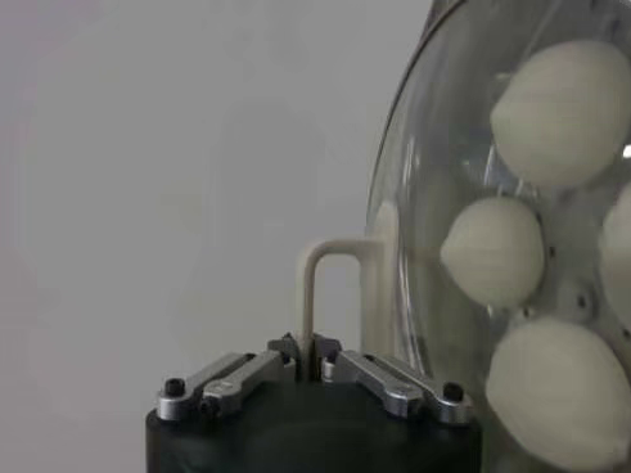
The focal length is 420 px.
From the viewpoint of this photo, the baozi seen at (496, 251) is 0.27 m away.
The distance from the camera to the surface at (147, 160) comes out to 0.49 m.
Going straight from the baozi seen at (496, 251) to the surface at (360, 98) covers 0.30 m.
